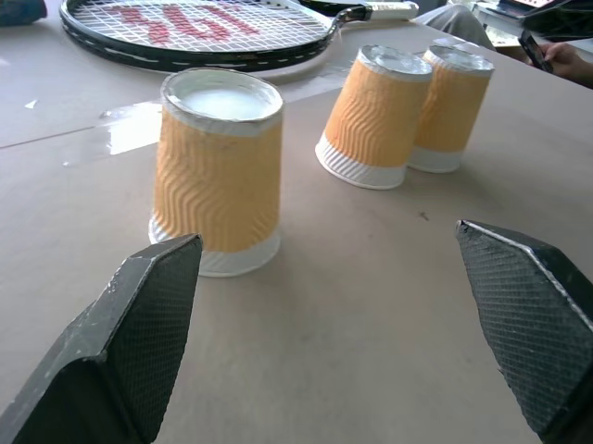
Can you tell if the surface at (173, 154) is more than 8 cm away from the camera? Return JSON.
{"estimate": true}
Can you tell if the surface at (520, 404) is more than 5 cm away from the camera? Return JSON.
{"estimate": true}
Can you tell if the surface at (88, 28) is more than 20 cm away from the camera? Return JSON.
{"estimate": true}
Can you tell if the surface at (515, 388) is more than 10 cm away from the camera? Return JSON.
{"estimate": false}
